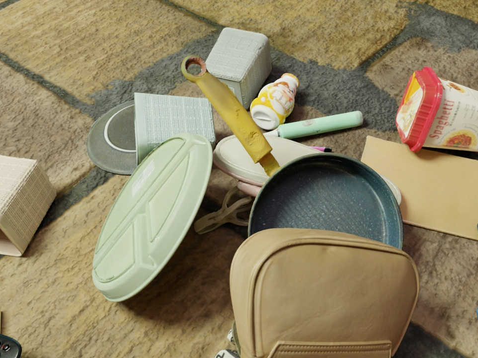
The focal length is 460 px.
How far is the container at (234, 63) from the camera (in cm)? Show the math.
Endpoints: (261, 33), (228, 87)
Real size ≈ 11.2 cm
Size in the image = √((261 − 228)² + (87 − 33)²) = 63 px
Distance from the camera = focal length × real size ÷ size in the image = 460 × 11.2 ÷ 63 = 81.8 cm
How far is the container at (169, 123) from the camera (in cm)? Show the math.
Endpoints: (134, 127), (214, 127)
Real size ≈ 12.1 cm
Size in the image = 214 − 134 = 80 px
Distance from the camera = focal length × real size ÷ size in the image = 460 × 12.1 ÷ 80 = 69.6 cm
